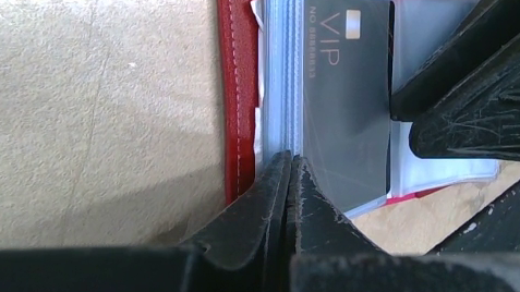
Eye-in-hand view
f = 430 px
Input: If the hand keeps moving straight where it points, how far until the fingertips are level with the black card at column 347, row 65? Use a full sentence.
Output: The fingertips would draw even with the black card at column 347, row 65 after a forward move of 3.5cm.
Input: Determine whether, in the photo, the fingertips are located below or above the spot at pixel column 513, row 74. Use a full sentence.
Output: The fingertips appear below the spot at pixel column 513, row 74 in the photo.
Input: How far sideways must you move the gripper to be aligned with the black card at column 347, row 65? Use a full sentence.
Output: The TCP must translate sideways to align with the black card at column 347, row 65, by 2.1cm right.
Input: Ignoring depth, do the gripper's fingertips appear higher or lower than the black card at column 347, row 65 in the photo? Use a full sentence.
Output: The gripper's fingertips are lower in the photo.
